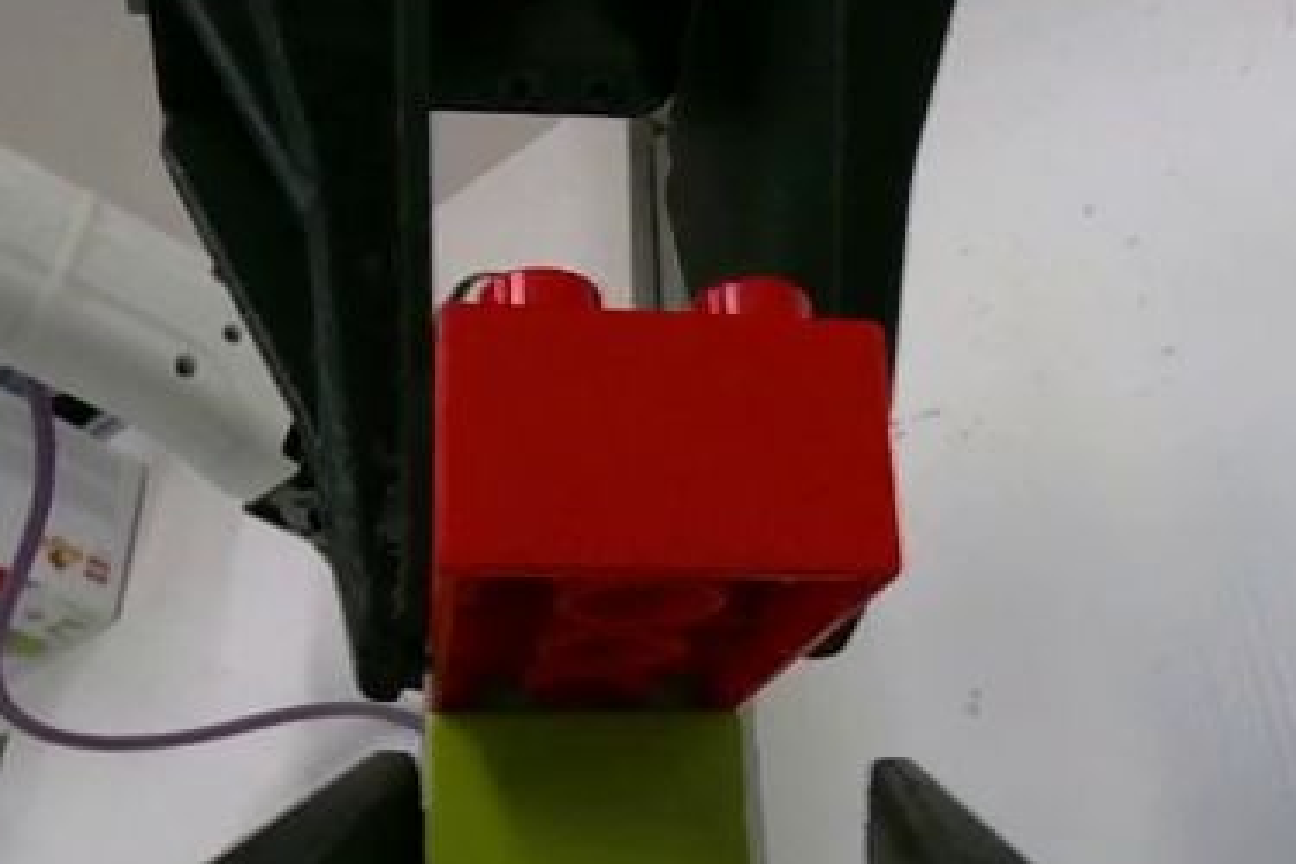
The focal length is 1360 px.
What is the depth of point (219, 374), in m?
0.433
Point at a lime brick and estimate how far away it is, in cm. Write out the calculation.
Pixel: (585, 813)
Edge pixels: (427, 817), (748, 810)
Span in the image = √((748 − 427)² + (817 − 810)²) = 321 px
True span ≈ 3.0 cm
Distance = focal length × true span ÷ span in the image = 1360 × 3.0 ÷ 321 = 12.7 cm
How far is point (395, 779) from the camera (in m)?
0.139
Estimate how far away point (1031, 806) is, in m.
0.405
